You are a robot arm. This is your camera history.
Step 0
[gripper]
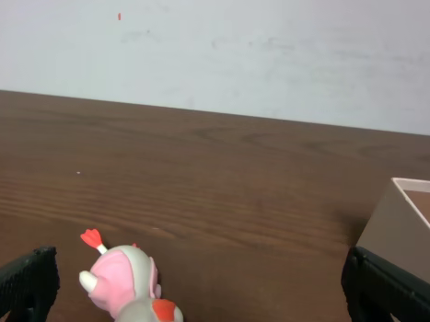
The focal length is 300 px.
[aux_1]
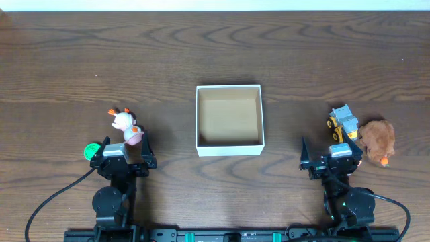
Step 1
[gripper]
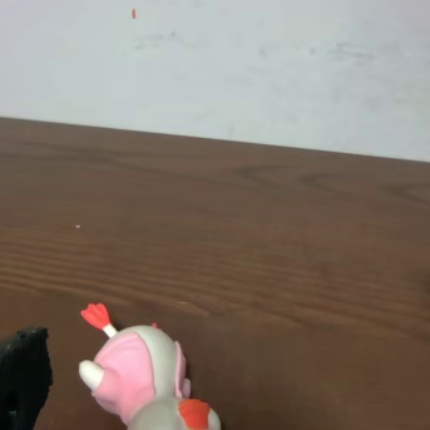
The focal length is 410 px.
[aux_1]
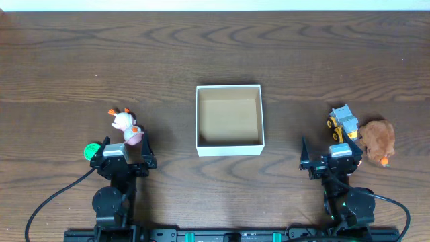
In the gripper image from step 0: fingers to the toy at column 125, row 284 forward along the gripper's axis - 8 centimetres
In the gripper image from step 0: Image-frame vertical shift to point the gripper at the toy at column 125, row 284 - down
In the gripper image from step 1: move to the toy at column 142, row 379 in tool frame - left: 5 centimetres, down: 11 centimetres and forward: 8 centimetres
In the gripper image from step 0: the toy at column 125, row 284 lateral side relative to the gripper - left
